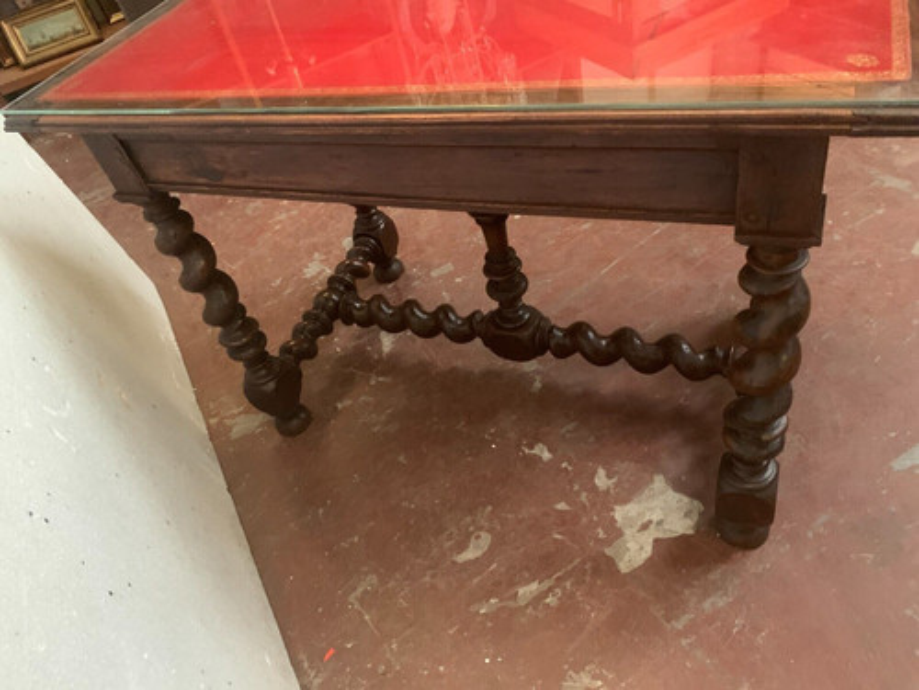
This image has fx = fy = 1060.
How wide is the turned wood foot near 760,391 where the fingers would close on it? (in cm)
Something like 10.1 centimetres.

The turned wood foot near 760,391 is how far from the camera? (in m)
1.891 metres or so.

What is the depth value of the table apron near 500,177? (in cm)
Somewhere near 175.3 centimetres.

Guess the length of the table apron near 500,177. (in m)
1.195 metres, roughly.

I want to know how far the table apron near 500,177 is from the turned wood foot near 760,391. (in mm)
~606 millimetres

